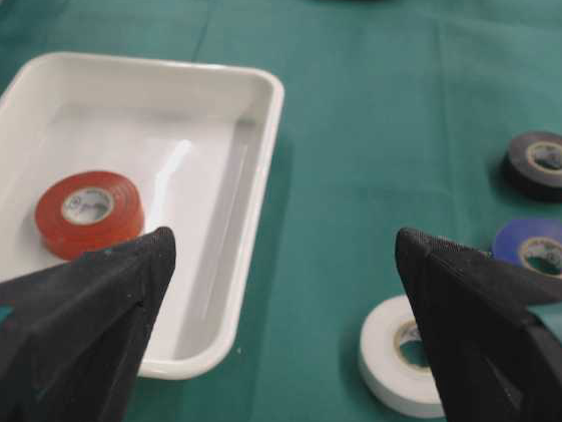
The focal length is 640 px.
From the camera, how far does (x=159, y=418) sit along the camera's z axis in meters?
0.37

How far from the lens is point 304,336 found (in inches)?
16.25

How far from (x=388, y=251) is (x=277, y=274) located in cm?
8.3

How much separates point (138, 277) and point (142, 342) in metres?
0.02

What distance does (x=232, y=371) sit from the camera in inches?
15.54

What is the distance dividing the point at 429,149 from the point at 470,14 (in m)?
0.23

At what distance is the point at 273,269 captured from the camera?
1.475 ft

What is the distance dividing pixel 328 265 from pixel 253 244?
56 millimetres

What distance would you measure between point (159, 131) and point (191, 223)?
11.0cm

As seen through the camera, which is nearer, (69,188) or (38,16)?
(69,188)

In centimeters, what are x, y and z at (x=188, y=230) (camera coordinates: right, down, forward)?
(-6.8, 1.4, 47.2)

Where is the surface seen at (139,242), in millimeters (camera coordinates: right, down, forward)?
(-33, 7, 147)

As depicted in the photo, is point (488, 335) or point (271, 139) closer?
point (488, 335)

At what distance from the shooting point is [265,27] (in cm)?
66.3

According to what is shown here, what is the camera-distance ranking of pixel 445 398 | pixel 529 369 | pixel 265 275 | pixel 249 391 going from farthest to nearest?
pixel 265 275
pixel 249 391
pixel 445 398
pixel 529 369

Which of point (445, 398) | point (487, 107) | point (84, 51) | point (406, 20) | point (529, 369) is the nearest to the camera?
point (529, 369)

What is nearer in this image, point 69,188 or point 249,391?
point 249,391

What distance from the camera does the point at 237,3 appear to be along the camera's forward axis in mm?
694

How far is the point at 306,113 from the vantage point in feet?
1.87

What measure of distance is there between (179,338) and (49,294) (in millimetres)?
309

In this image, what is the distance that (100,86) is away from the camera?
1.837 ft

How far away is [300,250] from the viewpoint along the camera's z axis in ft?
1.52

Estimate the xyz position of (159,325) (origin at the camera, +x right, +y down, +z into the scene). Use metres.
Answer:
(-0.079, 0.075, 0.417)
